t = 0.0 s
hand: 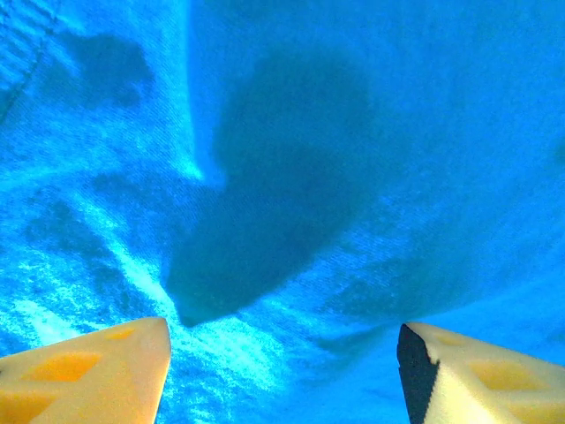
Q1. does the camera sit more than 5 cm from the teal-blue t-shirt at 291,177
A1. yes

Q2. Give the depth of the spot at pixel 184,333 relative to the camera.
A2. Close to 10.4 cm.

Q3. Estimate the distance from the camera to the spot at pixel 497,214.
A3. The depth is 8.9 cm.

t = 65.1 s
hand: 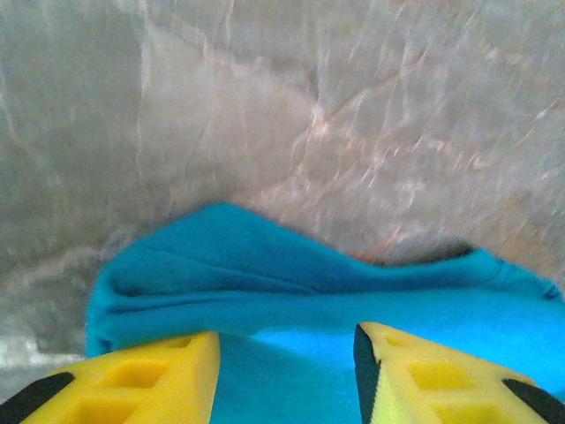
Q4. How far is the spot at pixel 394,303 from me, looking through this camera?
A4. 12.4 cm from the camera.

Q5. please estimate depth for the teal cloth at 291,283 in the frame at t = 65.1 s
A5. Roughly 10.9 cm from the viewpoint.

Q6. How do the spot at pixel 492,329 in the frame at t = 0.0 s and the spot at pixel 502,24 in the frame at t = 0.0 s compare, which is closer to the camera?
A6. The spot at pixel 502,24 in the frame at t = 0.0 s sits closer.

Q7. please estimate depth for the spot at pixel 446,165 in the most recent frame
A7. Approximately 13.5 cm.

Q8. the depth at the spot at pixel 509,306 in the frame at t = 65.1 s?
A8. I'd say 15.4 cm.

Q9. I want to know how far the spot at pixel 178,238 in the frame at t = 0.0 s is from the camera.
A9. Maybe 8.8 cm.

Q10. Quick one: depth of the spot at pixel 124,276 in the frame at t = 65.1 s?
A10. Maybe 8.4 cm.

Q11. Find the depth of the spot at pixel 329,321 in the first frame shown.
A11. Close to 10.5 cm.

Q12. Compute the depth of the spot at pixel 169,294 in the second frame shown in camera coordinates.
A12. Close to 8.9 cm.

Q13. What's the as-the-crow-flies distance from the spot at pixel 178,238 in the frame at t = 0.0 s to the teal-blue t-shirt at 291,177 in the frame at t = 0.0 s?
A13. Close to 3.3 cm.

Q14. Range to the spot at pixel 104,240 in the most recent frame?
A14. Its depth is about 8.2 cm.

